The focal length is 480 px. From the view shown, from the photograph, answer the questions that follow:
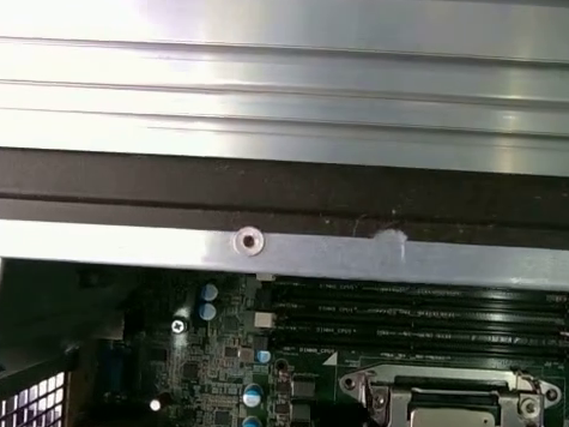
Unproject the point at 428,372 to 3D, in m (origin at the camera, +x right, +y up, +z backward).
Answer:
(0.067, -0.074, -0.216)

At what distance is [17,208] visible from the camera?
80mm

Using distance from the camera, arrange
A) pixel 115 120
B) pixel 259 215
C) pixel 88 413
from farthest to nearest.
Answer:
pixel 115 120 → pixel 88 413 → pixel 259 215

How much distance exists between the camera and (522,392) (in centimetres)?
20.9

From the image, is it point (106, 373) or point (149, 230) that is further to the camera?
point (106, 373)

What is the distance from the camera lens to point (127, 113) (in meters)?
0.256

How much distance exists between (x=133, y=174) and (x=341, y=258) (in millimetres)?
37

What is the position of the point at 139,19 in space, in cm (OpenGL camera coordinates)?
(-7.8, 10.4, -25.9)

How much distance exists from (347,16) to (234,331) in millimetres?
174

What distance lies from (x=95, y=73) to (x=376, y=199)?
227 mm

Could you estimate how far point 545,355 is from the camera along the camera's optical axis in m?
0.213

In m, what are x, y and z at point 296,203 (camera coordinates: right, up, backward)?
(0.002, 0.002, -0.077)

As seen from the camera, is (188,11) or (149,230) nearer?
(149,230)

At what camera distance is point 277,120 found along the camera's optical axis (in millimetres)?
254

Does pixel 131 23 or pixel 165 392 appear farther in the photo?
pixel 131 23

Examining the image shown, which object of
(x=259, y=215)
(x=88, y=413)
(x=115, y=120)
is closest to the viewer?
(x=259, y=215)

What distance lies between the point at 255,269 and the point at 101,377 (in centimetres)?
16.8

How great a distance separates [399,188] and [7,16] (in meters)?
0.269

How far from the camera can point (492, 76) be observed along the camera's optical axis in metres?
0.249

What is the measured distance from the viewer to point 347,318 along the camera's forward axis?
0.219 m

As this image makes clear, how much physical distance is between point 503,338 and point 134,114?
0.712 ft

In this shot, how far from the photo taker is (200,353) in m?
0.223

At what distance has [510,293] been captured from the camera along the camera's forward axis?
216 millimetres
